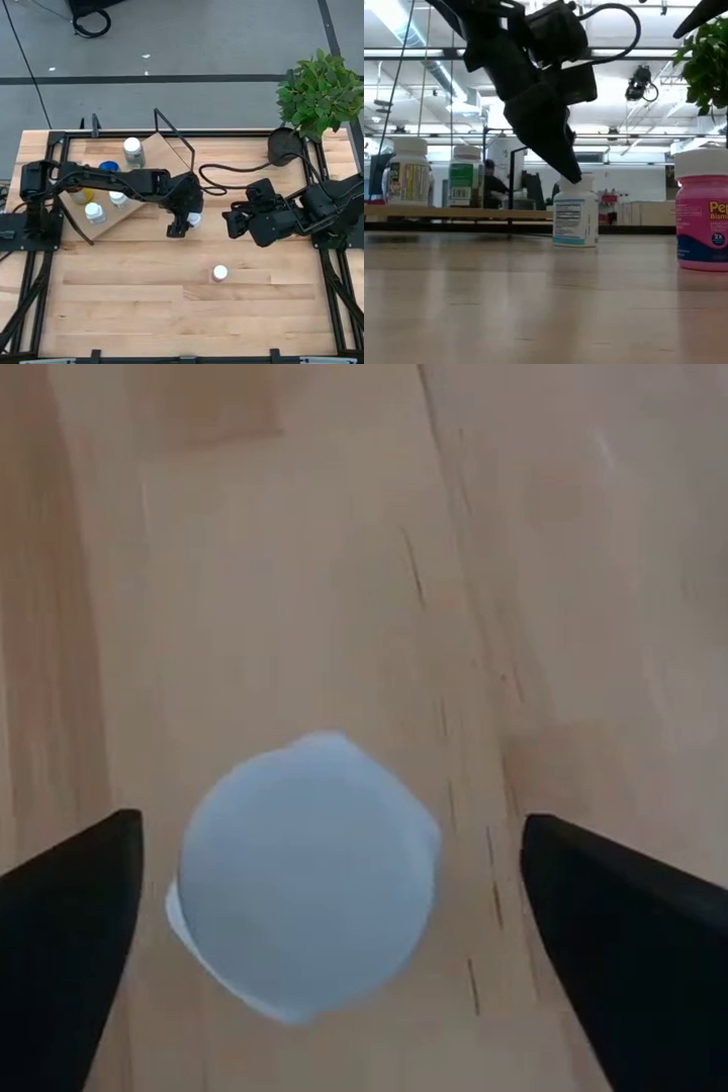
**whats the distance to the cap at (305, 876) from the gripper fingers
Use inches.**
Approximately 0.4 inches.

